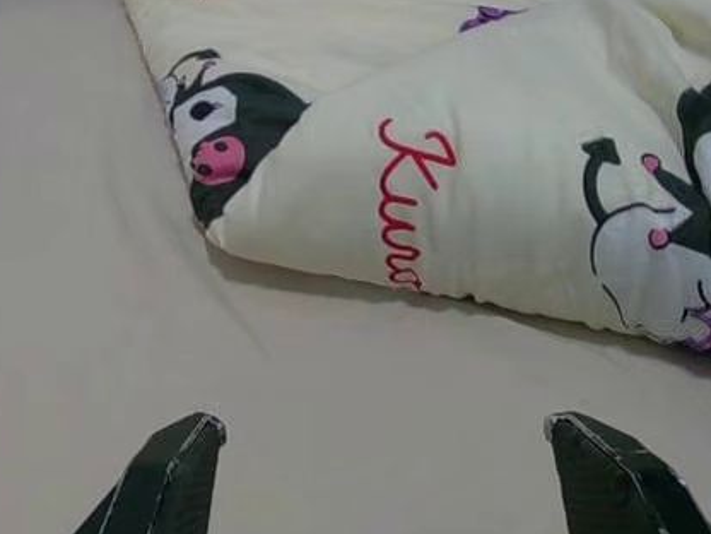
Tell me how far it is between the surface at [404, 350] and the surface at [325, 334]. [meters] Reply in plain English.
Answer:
Around 0.048 meters.
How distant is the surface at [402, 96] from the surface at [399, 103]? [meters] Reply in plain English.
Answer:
Around 0.006 meters.
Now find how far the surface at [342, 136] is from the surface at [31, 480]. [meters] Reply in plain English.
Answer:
That's roughly 0.254 meters.
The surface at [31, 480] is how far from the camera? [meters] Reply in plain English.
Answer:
It's 0.354 meters away.
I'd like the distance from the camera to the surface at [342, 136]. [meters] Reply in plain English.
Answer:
0.408 meters, roughly.
